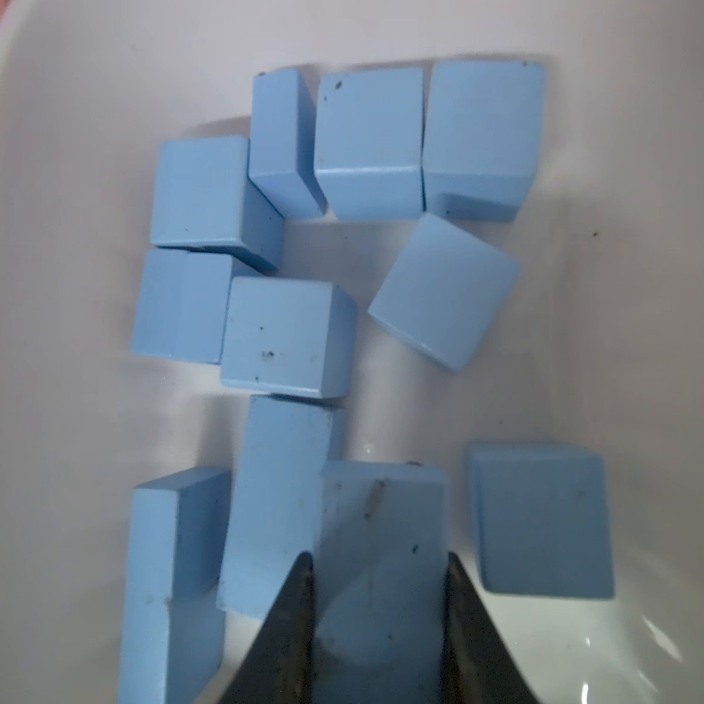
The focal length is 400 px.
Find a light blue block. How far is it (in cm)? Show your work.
Location: (178, 507)
Edges: (126, 583), (215, 589)
Apparent size = sqrt((215 - 126)^2 + (589 - 583)^2) = 89 px
Physical size: about 2.5 cm
Depth = focal length * physical size / apparent size = 400 * 2.5 / 89 = 11.2 cm
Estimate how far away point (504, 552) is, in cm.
9.6
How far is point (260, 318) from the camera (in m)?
0.109
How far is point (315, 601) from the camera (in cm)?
8.2
